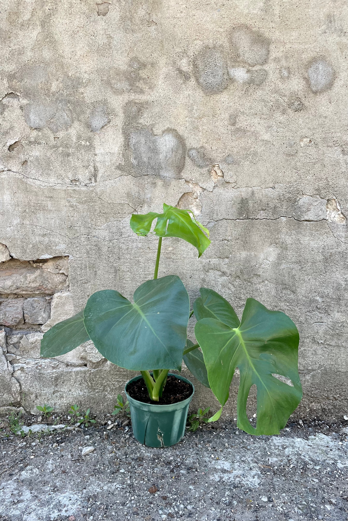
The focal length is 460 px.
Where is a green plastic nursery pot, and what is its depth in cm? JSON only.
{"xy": [158, 419], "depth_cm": 102.5}
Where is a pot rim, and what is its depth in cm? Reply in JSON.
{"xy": [162, 404], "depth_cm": 102.5}
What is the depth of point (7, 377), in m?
1.168
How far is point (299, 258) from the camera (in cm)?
114.3
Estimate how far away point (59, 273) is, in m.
1.165
